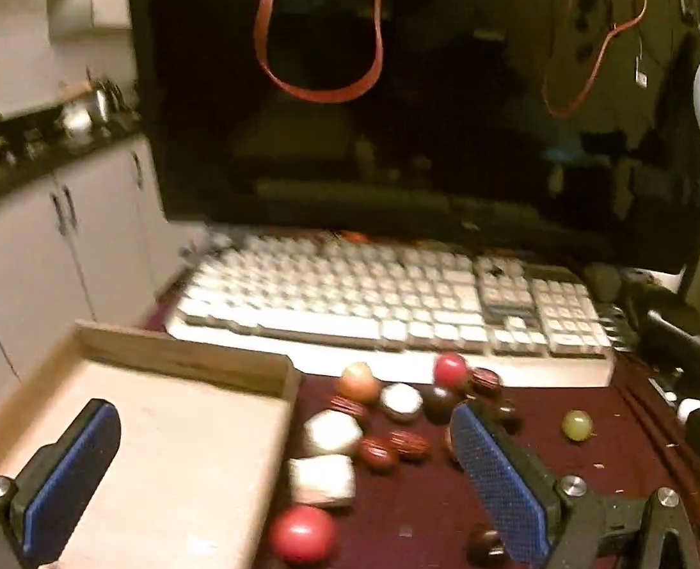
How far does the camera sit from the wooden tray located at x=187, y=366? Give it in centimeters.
29.7 cm.
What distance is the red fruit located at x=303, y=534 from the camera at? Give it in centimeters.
17.7 cm.
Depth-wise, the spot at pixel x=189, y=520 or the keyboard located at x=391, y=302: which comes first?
The spot at pixel x=189, y=520.
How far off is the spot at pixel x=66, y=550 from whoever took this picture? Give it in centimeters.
15.0 cm.
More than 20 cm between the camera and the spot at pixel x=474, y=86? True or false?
True.
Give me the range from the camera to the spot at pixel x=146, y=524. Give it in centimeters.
18.3 cm.
